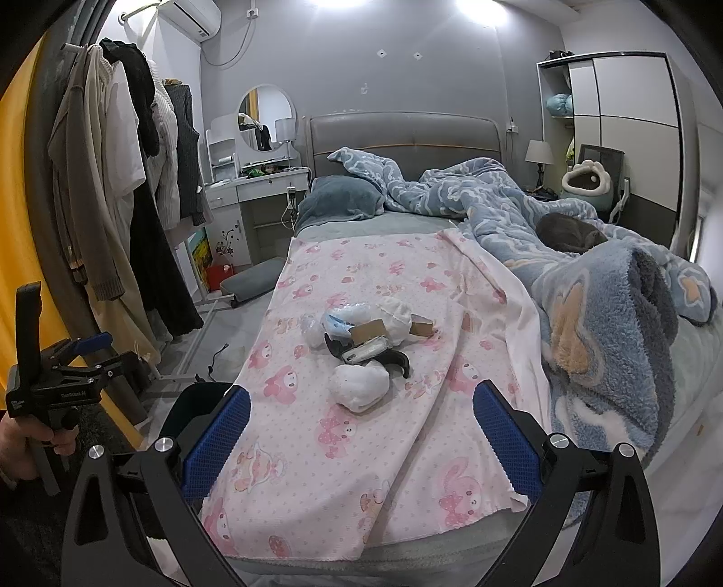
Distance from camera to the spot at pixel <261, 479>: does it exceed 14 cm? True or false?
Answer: true
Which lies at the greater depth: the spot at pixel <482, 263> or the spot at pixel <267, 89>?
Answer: spot at pixel <267, 89>
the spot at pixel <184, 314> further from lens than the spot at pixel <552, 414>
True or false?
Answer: true
